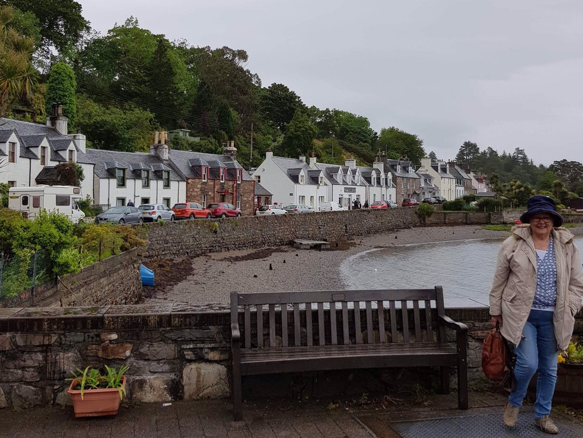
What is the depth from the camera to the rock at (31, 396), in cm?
492.2
